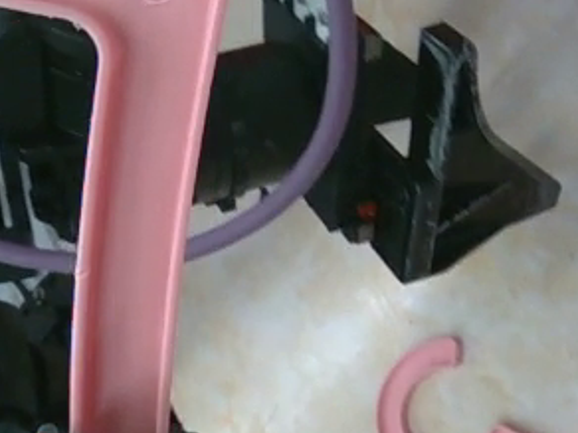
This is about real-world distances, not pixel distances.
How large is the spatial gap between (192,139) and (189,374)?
1.467 feet

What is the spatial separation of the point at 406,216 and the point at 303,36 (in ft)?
0.26

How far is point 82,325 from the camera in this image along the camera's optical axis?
0.393 feet

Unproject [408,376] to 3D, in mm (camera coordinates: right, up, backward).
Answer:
(62, -85, -460)

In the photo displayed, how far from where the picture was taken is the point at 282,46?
348 millimetres

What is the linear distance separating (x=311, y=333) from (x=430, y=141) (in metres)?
0.21

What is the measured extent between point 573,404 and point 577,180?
106 millimetres

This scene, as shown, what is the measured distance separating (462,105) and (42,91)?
142mm

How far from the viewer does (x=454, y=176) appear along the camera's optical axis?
335 mm

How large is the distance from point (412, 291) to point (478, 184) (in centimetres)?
13.1

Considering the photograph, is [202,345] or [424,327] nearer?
[424,327]

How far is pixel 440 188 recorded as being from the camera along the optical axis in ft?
1.08

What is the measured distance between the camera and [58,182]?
0.957ft

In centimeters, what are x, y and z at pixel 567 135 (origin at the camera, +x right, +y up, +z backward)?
(13.2, 3.7, -44.4)

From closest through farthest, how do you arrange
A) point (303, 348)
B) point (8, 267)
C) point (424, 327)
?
point (8, 267), point (424, 327), point (303, 348)

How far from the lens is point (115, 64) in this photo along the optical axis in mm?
115

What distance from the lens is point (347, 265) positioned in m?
0.50

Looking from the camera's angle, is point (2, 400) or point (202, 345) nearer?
point (2, 400)

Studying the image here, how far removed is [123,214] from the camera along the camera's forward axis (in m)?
0.12

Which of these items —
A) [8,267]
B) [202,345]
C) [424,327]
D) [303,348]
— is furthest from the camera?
[202,345]

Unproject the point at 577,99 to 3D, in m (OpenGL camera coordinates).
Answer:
(0.136, 0.054, -0.445)

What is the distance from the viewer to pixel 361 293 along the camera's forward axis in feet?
1.60
